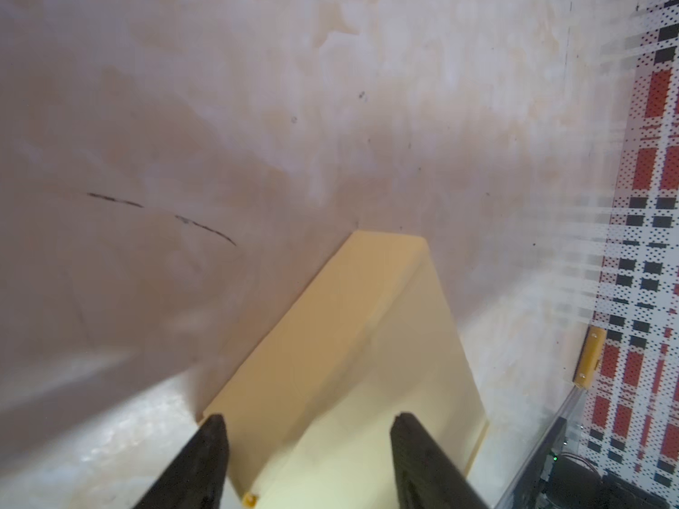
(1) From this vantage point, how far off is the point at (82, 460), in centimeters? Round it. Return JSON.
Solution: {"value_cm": 9}
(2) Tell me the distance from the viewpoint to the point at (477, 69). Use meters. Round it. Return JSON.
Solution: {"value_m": 0.21}
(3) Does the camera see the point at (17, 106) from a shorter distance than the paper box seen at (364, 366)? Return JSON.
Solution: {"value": true}
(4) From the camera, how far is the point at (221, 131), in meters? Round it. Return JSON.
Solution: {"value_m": 0.10}
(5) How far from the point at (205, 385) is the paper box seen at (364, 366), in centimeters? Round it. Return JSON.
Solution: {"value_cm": 6}
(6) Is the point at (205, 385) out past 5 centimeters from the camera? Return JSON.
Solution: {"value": true}
